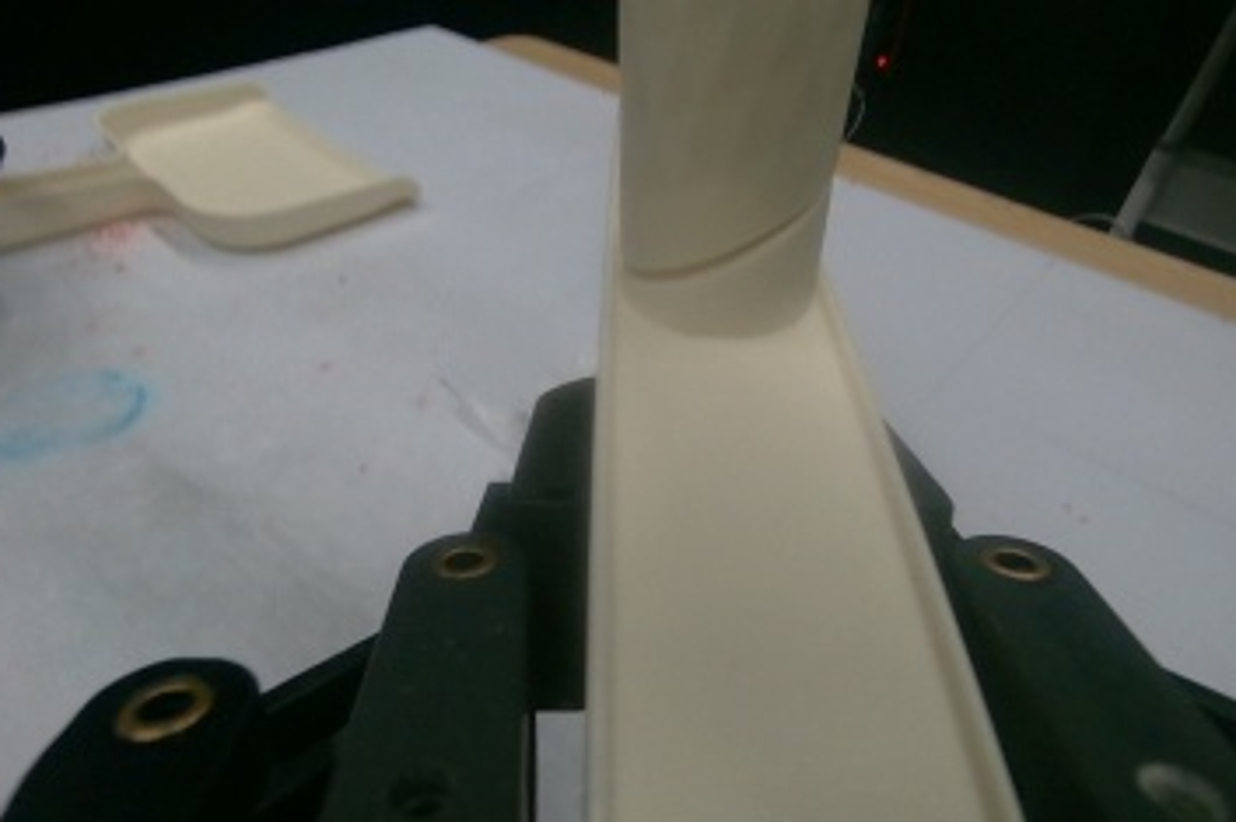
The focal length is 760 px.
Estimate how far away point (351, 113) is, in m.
0.473
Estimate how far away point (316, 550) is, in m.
0.223
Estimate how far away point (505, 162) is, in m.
0.434
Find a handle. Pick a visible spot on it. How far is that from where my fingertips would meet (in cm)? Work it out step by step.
Where the fingertips would meet: at (695, 477), depth ~ 11.2 cm
Handle: at (5, 215), depth ~ 32.8 cm
Forward = object depth - fingertip depth = 32.8 - 11.2 = 21.6 cm
Right of the fingertips ~ -28.3 cm
Down from the fingertips ~ -9.8 cm
Distance = sqrt(forward**2 + right**2 + down**2) = sqrt(21.6**2 + (-28.3)**2 + (-9.8)**2) = 36.9 cm
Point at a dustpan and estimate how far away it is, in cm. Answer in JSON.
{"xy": [222, 166], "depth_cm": 40.7}
